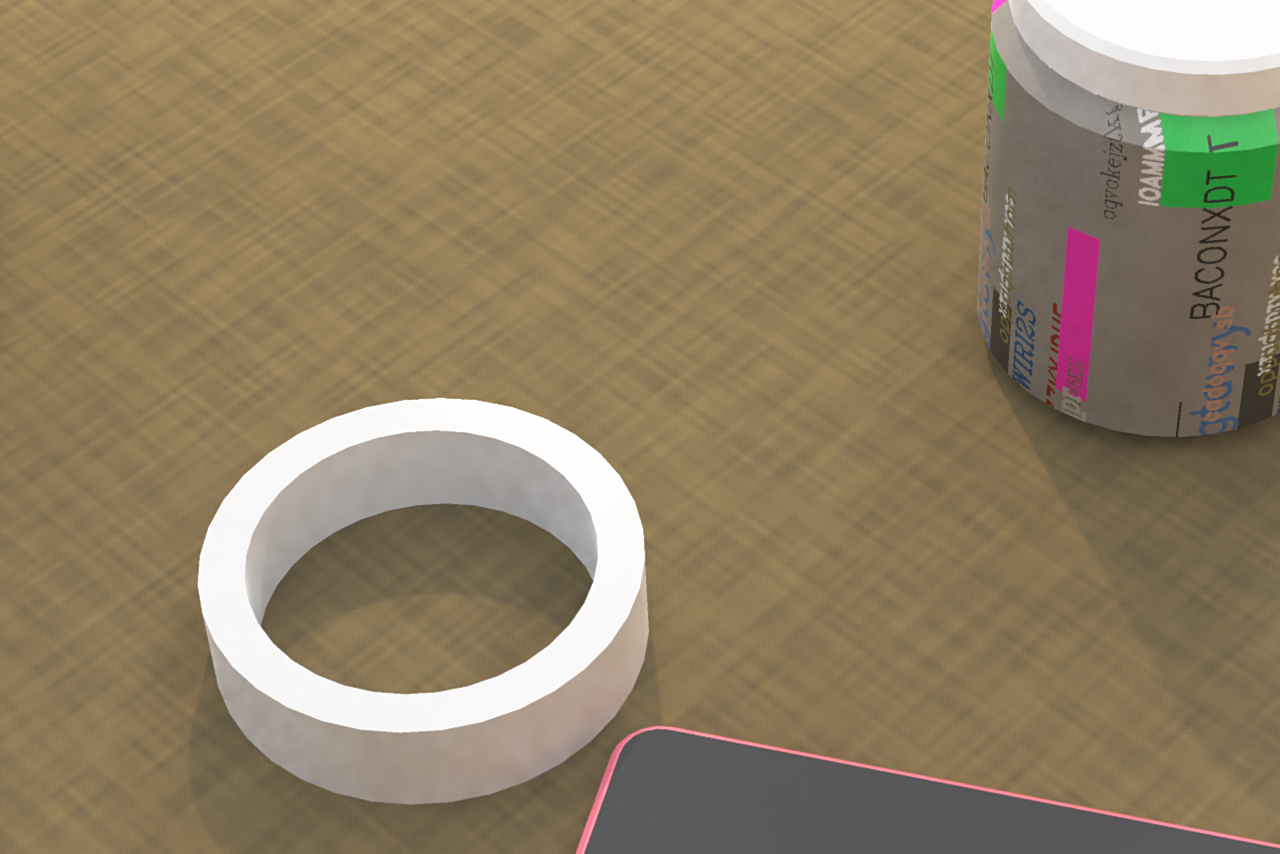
* **the spot at x=253, y=503 distance to camera (cm):** 68.4
* **the spot at x=459, y=844 distance to camera (cm):** 64.7
* **the spot at x=201, y=14 distance to camera (cm):** 84.5
* **the spot at x=1194, y=215 distance to camera (cm):** 66.4
* **the spot at x=646, y=596 distance to camera (cm):** 67.7
* **the spot at x=392, y=398 distance to camera (cm):** 73.9
* **the spot at x=525, y=237 camera distance (cm):** 77.7
